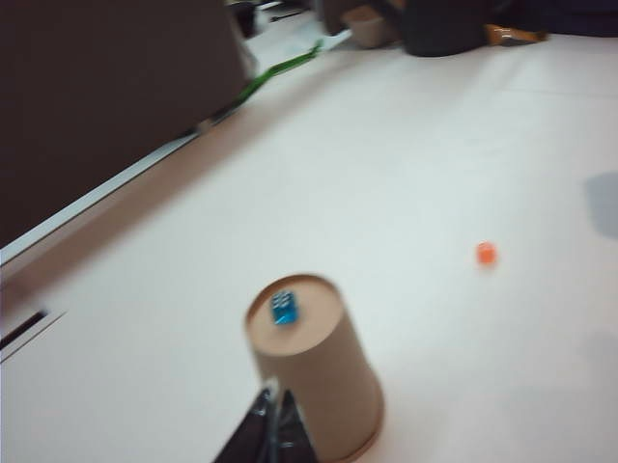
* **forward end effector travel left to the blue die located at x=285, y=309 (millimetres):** 110
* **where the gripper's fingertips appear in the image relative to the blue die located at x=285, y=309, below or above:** below
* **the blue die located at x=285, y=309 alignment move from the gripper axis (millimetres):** left 8, down 62
